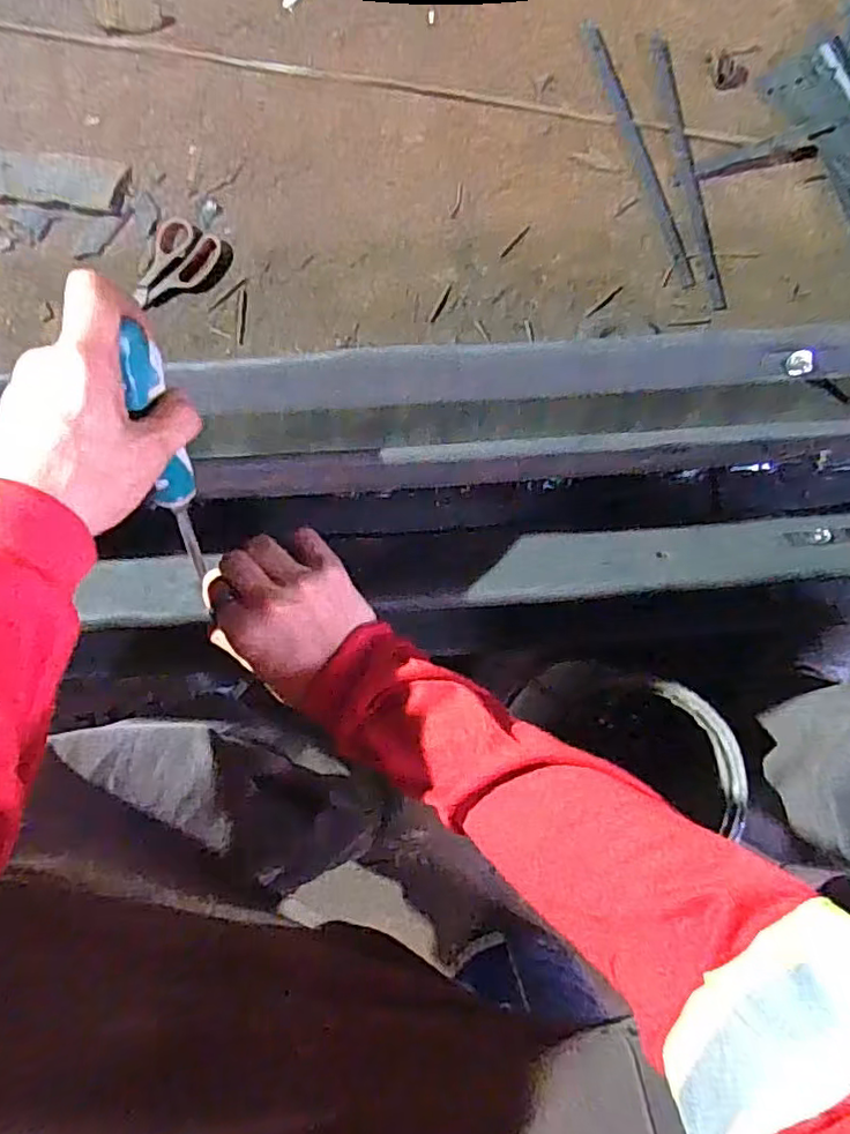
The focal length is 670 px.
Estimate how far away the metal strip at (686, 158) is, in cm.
77.5
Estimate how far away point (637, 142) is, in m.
0.78
